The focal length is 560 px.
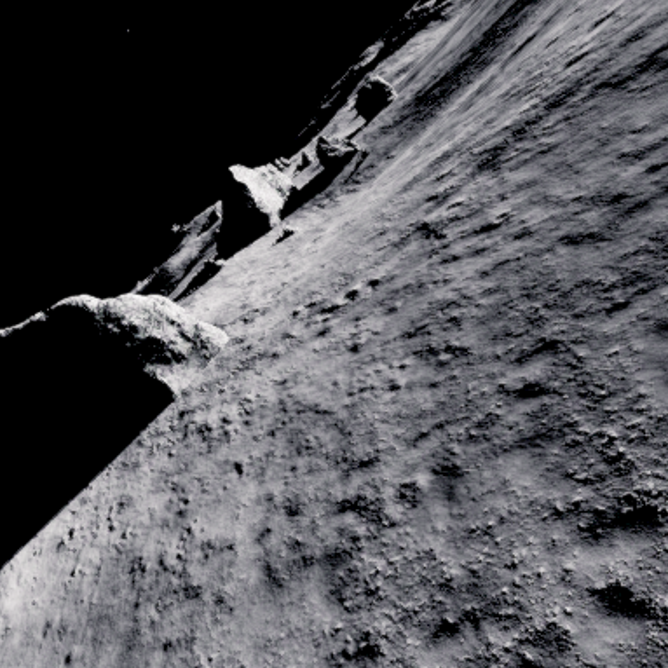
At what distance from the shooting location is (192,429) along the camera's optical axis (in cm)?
2023

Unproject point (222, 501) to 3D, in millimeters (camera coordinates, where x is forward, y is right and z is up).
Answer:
(14309, -2821, -4361)

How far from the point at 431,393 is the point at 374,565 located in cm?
392

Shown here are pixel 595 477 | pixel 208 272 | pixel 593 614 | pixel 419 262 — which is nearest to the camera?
pixel 593 614

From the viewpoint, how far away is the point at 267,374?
64.2 feet

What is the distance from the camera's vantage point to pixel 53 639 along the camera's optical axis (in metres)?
14.6

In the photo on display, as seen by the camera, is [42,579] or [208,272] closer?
[42,579]

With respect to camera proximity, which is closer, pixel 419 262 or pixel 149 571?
pixel 149 571

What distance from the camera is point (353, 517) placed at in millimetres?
9970

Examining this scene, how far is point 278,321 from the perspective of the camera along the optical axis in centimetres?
2400

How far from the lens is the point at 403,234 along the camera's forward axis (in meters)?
20.9

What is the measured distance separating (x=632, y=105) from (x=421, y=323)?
7.67 meters

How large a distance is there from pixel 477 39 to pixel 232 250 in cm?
3317

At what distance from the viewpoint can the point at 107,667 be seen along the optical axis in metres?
11.9

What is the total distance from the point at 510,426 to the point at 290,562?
4.92 m

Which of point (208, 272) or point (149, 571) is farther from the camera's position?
point (208, 272)

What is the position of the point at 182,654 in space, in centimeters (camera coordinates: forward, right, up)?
(1041, -290, -620)

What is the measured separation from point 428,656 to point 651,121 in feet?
41.1

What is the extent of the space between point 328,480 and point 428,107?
172ft

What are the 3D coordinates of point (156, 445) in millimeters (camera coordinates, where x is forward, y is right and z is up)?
(21448, -6578, -4308)

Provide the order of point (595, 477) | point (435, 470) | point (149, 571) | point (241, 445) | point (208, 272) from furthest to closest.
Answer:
point (208, 272), point (241, 445), point (149, 571), point (435, 470), point (595, 477)

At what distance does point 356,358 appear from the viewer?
1535 centimetres

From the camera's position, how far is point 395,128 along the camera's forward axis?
6246 cm
